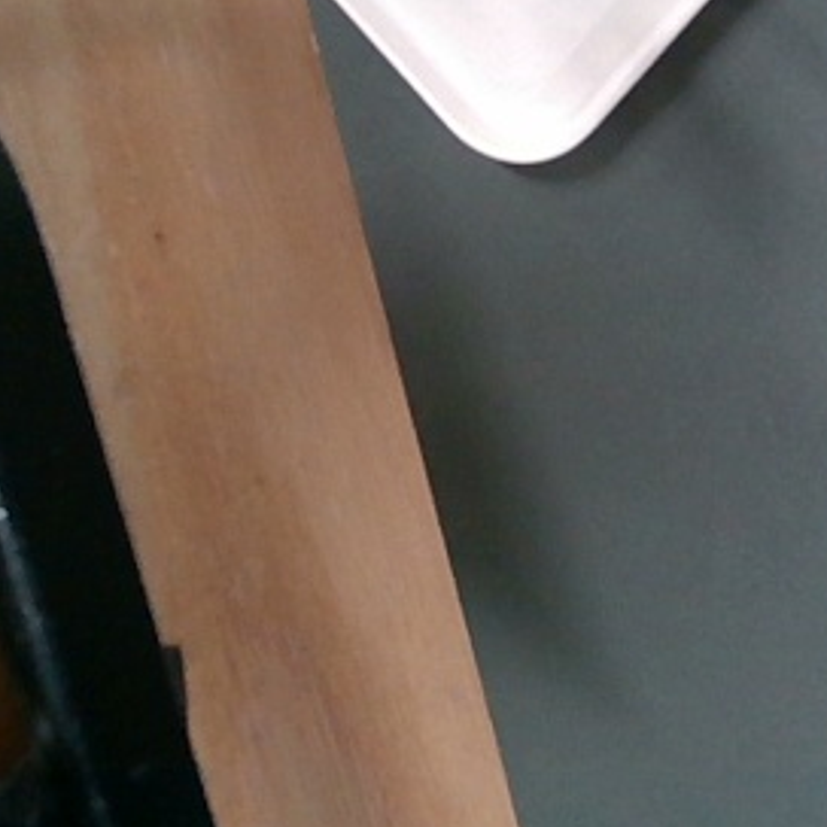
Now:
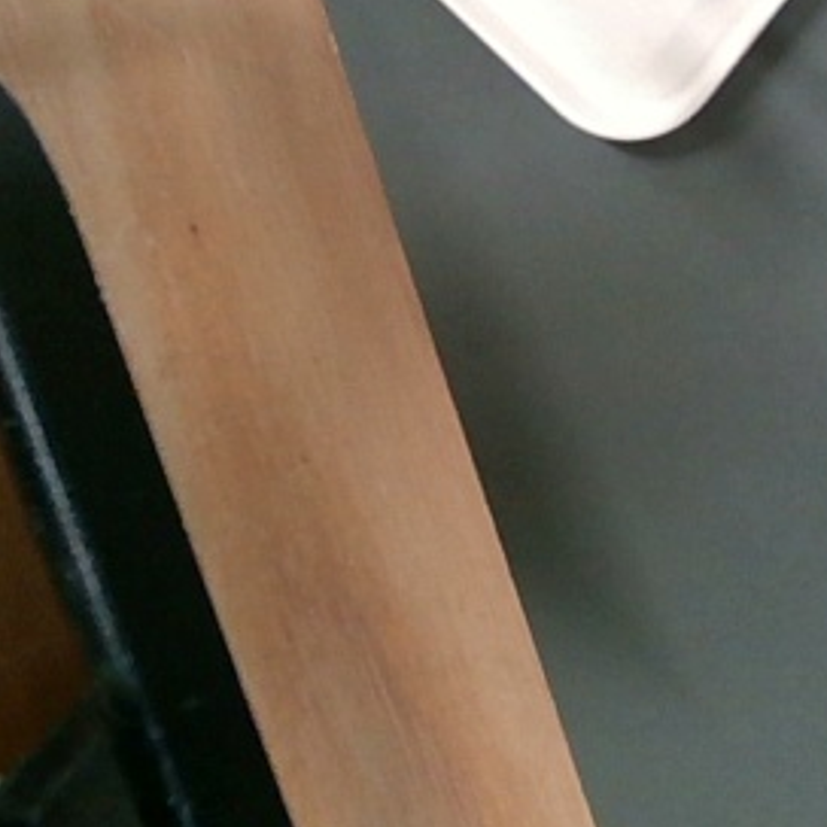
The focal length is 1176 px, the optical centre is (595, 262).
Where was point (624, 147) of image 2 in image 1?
[520, 164]
